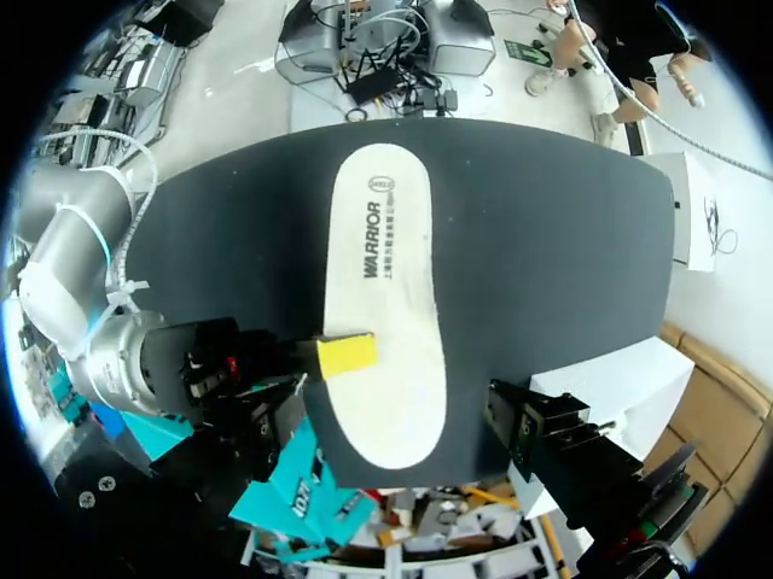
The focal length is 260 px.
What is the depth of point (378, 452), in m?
0.17
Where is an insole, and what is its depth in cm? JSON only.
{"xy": [393, 326], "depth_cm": 16.7}
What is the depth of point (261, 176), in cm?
27.7
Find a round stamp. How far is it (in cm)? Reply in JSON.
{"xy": [383, 183], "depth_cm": 15.9}
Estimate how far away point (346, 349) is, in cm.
15.1
